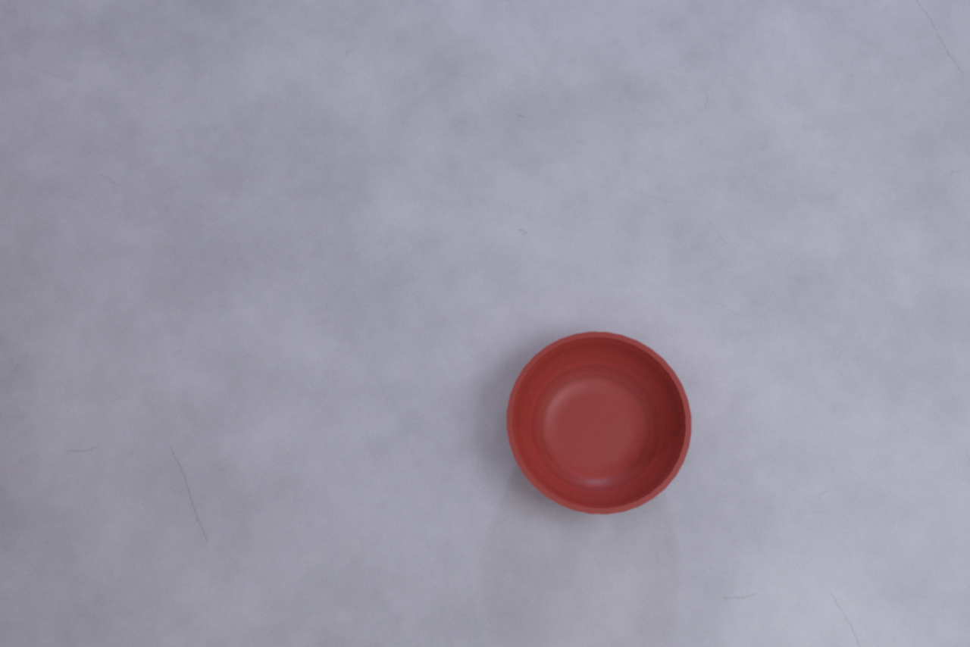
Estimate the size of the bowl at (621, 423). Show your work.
True size ≈ 9.4 cm
Endpoints: (506, 423), (690, 423)
Size in the image = 690 − 506 = 184 px
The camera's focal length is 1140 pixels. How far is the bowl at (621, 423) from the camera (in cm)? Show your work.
Distance from the camera = focal length × true size ÷ size in the image = 1140 × 9.4 ÷ 184 = 58.2 cm
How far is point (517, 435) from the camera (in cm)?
58.3
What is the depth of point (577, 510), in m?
0.568
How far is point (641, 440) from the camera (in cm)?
60.1
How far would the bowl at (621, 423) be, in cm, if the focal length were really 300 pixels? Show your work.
Distance from the camera = focal length × true size ÷ size in the image = 300 × 9.4 ÷ 184 = 15.3 cm
